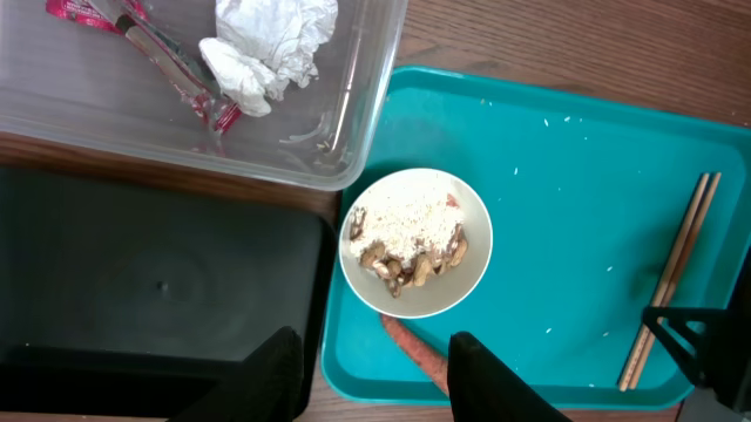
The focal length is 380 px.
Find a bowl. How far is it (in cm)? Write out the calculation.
Location: (424, 300)
Opposite edges: (339, 243), (492, 243)
Apparent span = 492 − 339 = 153 px
Real span ≈ 12.1 cm
Depth = focal length × real span ÷ apparent span = 380 × 12.1 ÷ 153 = 30.1 cm
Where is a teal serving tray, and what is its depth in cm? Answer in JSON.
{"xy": [582, 165], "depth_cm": 34.7}
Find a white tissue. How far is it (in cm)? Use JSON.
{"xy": [272, 31], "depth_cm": 25.1}
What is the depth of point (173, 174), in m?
0.297
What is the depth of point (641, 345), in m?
0.402
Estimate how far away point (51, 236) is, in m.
0.291
